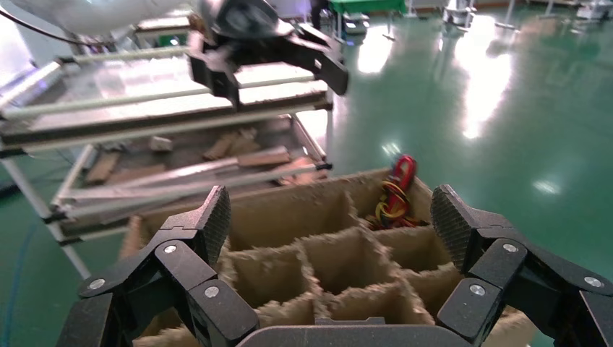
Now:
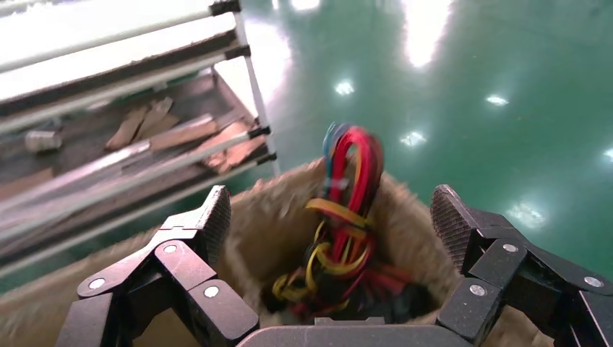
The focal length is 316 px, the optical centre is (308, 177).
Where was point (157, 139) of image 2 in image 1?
[243, 158]
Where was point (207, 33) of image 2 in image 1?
[306, 90]
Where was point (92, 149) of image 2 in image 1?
[193, 156]
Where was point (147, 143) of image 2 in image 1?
[235, 159]
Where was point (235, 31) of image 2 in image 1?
[326, 92]
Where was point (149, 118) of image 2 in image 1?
[238, 142]
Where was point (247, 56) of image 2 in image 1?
[328, 110]
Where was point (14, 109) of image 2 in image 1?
[179, 119]
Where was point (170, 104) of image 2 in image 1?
[255, 134]
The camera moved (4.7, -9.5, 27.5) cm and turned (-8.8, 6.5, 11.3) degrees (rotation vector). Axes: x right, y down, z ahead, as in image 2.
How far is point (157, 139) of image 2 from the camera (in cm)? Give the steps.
In image 1: (243, 158)
Lens distortion: small
Corrected for the turn = (243, 158) rotated by (8.8, -6.5, -11.3) degrees = (196, 125)
Parallax in x = 196 - 157 = 39 px
Pixels from centre = 196 - 308 = -112 px
Depth = (focal length * move right - pixels from centre * move ahead) / parallax = (316 * 4.7 - (-112) * 27.5) / 39 = (1485.2 - (-3080)) / 39 = 4565.2 / 39 = 117.1 cm
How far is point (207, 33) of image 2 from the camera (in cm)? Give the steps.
In image 1: (306, 90)
Lens distortion: small
Corrected for the turn = (306, 90) rotated by (8.8, -6.5, -11.3) degrees = (246, 40)
Parallax in x = 246 - 207 = 39 px
Pixels from centre = 246 - 308 = -62 px
Depth = (focal length * move right - pixels from centre * move ahead) / parallax = (316 * 4.7 - (-62) * 27.5) / 39 = (1485.2 - (-1705)) / 39 = 3190.2 / 39 = 81.8 cm
